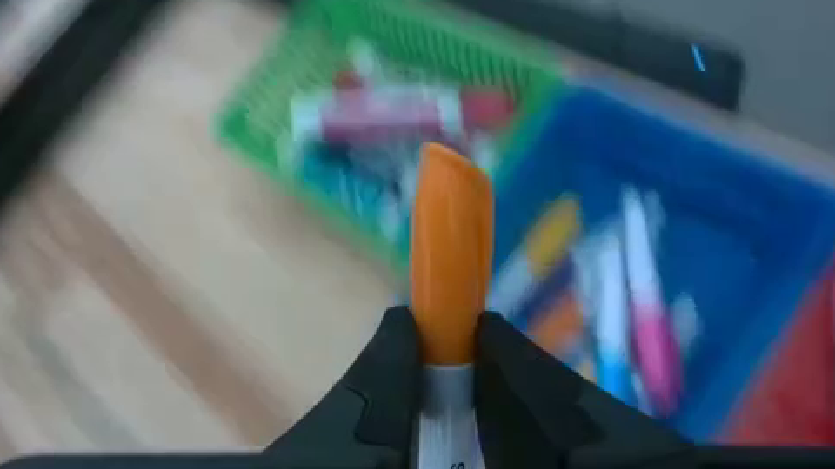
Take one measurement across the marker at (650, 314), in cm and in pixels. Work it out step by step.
True size ≈ 10.4 cm
Edges: (630, 187), (667, 414)
Apparent size = √((667 − 630)² + (414 − 187)²) = 230 px
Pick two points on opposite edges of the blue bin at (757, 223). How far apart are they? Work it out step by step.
True size ≈ 11.4 cm
Edges: (518, 151), (784, 326)
Apparent size = √((784 − 518)² + (326 − 151)²) = 318 px
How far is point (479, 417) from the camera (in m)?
0.092
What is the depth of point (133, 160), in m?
0.396
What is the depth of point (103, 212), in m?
0.388
